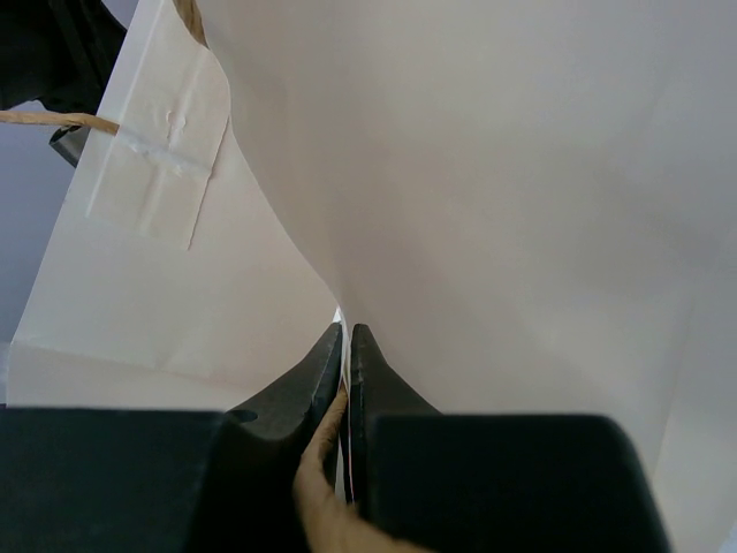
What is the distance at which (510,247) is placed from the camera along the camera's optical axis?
241mm

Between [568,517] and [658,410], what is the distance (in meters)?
0.259

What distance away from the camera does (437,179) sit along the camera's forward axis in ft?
0.781

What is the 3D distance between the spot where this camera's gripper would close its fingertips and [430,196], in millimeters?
115

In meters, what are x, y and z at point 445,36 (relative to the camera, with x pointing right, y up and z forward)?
(0.039, 0.127, 0.230)

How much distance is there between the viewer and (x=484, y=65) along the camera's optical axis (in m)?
0.235

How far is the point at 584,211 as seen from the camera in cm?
24.2

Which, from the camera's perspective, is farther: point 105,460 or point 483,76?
point 483,76

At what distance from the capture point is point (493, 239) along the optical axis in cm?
24.0

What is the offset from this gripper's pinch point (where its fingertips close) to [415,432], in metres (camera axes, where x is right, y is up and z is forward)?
(0.010, 0.005, -0.116)

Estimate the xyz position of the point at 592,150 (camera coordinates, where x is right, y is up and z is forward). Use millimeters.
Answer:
(119, 71, 239)

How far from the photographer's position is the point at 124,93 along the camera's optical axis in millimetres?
360

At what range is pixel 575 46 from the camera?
235 mm

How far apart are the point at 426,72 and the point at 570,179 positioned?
9.5 cm

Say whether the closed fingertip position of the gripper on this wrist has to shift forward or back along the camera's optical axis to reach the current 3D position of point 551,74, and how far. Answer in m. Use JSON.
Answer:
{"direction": "forward", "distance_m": 0.087}

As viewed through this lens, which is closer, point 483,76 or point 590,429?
point 590,429

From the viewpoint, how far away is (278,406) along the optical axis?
0.267 ft

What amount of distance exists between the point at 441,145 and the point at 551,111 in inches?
2.40

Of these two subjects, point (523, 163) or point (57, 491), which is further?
point (523, 163)

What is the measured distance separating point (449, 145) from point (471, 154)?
13 mm

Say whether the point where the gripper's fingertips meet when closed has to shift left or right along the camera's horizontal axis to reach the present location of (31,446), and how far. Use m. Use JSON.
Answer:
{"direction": "left", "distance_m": 0.018}

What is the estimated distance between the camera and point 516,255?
24.1cm

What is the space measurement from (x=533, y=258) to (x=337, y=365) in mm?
167

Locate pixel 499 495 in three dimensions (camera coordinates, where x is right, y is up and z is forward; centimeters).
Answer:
(0.9, -1.5, 3.1)
